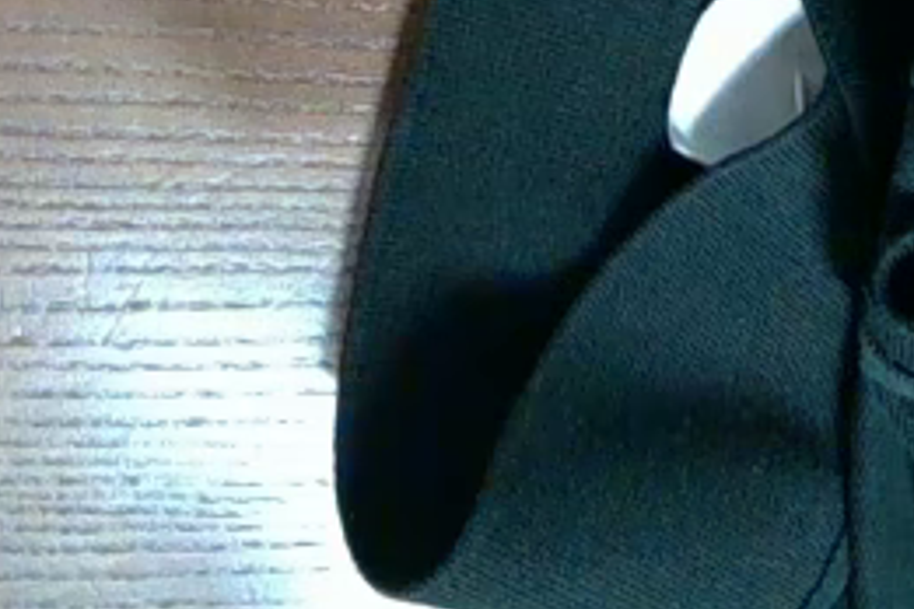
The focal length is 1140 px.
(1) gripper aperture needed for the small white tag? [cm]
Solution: 2.4 centimetres
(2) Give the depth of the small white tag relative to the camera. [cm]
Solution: 16.6 centimetres
